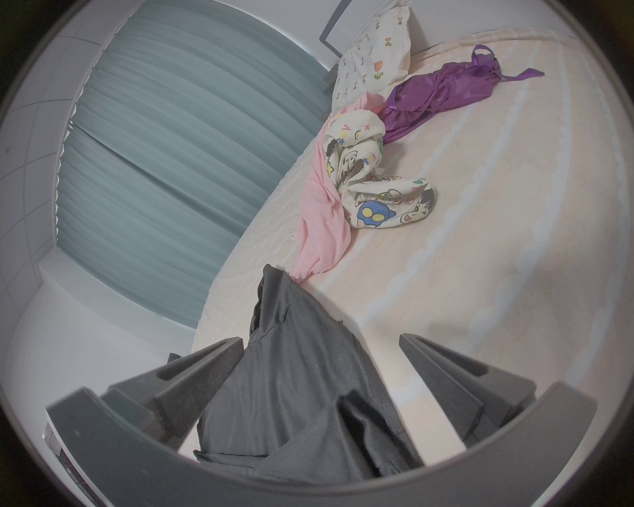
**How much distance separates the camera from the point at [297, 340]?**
Roughly 0.199m

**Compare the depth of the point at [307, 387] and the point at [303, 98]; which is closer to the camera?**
The point at [307, 387]

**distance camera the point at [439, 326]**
Roughly 0.105m

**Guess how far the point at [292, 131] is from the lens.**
Roughly 1.210m

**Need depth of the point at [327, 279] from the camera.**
Roughly 0.228m

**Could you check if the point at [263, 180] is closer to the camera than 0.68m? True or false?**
False

